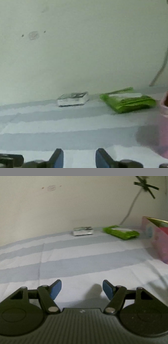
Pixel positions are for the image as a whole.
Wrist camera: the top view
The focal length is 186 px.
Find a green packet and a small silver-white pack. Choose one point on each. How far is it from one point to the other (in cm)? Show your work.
Green packet: at (128, 101), depth ≈ 36.4 cm
Small silver-white pack: at (74, 99), depth ≈ 47.4 cm
Offset in the image plane ≈ 11.3 cm
Depth offset = 47.4 − 36.4 = 11.0 cm
Straight-line distance = √(offset in the image plane² + depth offset²) = √(11.3² + 11.0²) = 15.8 cm
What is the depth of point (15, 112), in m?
0.521
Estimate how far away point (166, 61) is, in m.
0.480
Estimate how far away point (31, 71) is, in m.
0.574
